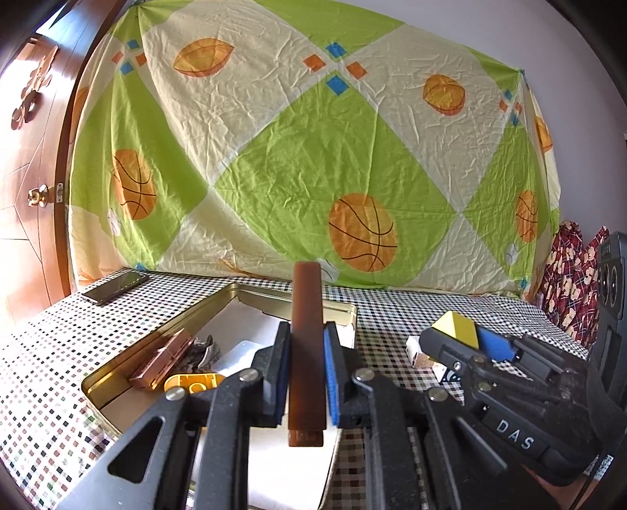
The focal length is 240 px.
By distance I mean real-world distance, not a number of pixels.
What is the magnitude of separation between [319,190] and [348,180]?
5.9 centimetres

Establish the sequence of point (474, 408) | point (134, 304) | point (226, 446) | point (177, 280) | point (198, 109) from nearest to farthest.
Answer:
point (226, 446) → point (474, 408) → point (134, 304) → point (198, 109) → point (177, 280)

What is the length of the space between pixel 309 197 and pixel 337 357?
393 mm

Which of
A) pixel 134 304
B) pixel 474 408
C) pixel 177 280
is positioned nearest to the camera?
pixel 474 408

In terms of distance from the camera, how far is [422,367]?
10.59 inches

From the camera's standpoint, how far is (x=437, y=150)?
1.399 ft

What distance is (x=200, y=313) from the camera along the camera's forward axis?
283 millimetres

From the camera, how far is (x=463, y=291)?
527mm

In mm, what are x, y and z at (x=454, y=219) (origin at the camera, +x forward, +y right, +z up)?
(471, 343, 113)

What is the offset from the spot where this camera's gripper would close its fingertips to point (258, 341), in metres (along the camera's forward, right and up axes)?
(0.160, -0.060, -0.058)

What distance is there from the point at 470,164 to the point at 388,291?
1.233 ft

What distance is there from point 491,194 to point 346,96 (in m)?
0.431

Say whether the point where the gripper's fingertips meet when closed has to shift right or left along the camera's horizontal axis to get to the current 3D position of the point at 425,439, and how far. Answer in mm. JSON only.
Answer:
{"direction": "right", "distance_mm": 37}

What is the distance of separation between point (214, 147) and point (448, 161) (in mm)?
502

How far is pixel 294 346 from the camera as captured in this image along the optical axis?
107 millimetres

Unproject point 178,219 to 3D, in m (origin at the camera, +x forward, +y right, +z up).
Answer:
(0.445, -0.270, 0.102)

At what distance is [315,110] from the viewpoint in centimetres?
39.1

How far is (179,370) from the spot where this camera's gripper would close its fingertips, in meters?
0.136

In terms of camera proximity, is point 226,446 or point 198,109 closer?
point 226,446

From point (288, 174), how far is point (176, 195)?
238 millimetres

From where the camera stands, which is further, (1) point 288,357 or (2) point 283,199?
(2) point 283,199

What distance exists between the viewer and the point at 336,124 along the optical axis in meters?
0.403

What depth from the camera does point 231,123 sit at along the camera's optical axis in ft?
1.265

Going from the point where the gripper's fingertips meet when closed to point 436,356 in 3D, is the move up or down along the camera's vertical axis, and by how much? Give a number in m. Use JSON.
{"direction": "down", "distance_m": 0.020}

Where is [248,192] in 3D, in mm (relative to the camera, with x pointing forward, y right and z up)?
(437, -112, 145)

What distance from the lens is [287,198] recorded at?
1.447ft

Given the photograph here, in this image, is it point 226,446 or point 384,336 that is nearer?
point 226,446
